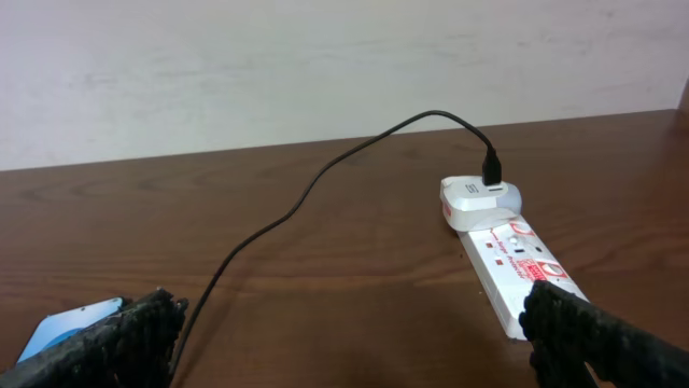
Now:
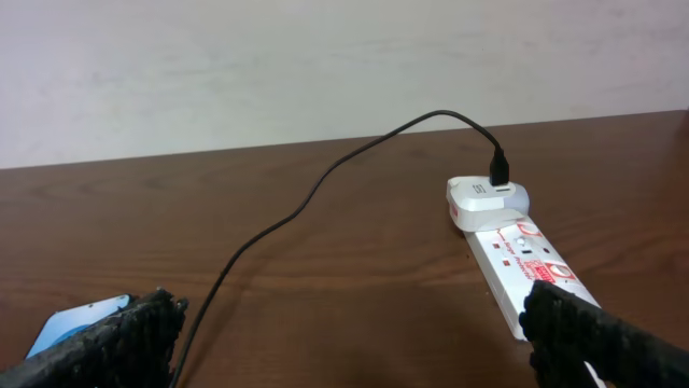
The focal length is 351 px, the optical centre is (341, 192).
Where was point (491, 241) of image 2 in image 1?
[484, 241]
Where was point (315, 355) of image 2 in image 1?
[310, 356]
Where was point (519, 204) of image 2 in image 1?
[512, 203]
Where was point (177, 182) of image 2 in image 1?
[170, 184]
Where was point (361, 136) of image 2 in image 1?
[355, 136]
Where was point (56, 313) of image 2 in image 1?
[48, 316]
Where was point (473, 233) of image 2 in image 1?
[466, 232]
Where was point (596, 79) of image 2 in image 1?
[588, 79]
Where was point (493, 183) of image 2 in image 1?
[486, 183]
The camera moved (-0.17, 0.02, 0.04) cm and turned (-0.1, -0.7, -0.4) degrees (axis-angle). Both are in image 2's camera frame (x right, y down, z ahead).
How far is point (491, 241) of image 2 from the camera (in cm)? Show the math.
In image 1: (484, 241)
Lens distortion: small
Corrected for the turn = (484, 241) rotated by (0.1, 0.7, 0.4) degrees = (489, 242)
Shift in x = 489 - 491 = -2 px, too small to triangulate
Estimated depth ≈ 31.7 cm
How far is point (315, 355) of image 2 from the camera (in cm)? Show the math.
In image 1: (310, 356)
Lens distortion: small
Corrected for the turn = (310, 356) rotated by (0.1, 0.7, 0.4) degrees = (313, 355)
Shift in x = 313 - 315 = -2 px, too small to triangulate
Estimated depth ≈ 26.8 cm
